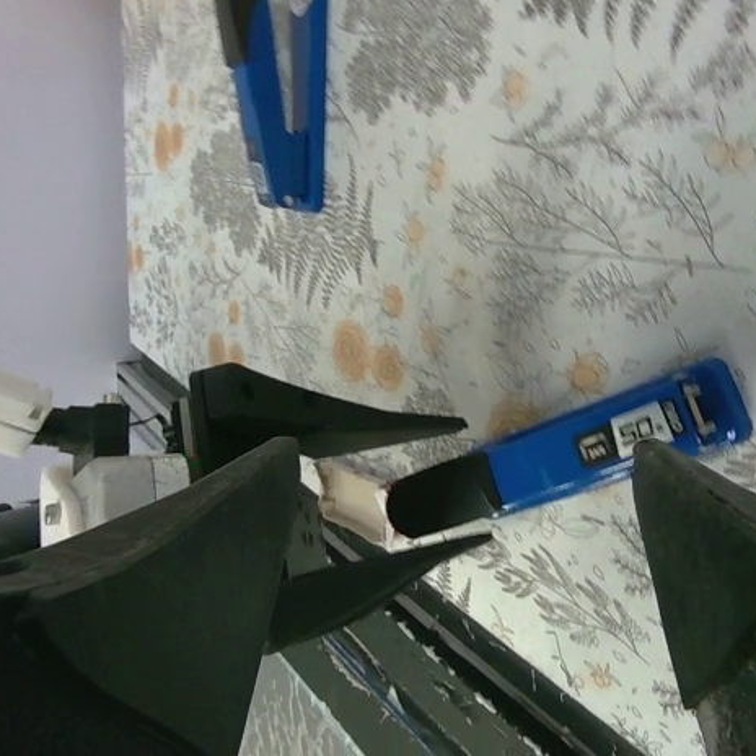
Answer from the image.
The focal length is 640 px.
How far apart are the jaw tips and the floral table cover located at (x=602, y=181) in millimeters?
154 millimetres
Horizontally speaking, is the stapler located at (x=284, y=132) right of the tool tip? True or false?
false
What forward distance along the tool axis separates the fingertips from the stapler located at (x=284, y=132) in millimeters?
280 millimetres
